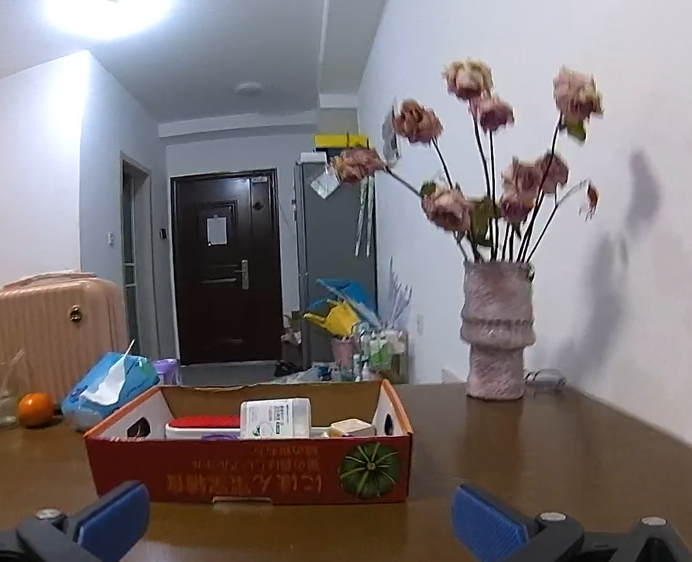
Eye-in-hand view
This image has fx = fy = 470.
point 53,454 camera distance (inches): 20
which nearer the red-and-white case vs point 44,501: point 44,501
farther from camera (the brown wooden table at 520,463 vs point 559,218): point 559,218
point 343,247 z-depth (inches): 132
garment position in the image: No garment in this image.
